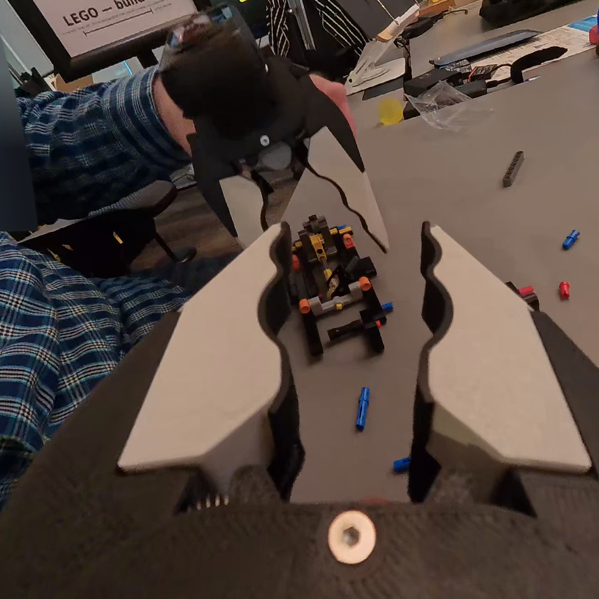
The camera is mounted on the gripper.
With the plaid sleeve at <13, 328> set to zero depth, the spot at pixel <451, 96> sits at 21.2 centimetres.
